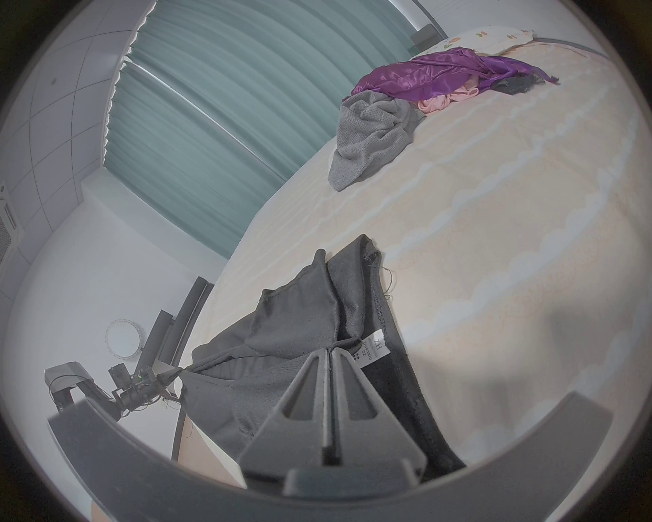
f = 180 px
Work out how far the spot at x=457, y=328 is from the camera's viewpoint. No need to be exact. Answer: The spot at x=457, y=328 sits about 3 inches away.
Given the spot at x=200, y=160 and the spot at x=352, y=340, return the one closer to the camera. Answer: That would be the spot at x=352, y=340.
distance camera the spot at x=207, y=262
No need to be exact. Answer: It's 89 inches away.
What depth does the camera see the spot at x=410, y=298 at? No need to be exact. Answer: Around 5 inches.
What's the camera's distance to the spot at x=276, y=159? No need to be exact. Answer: Estimated at 55 inches.
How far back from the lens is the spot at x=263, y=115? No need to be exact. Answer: Estimated at 44 inches.
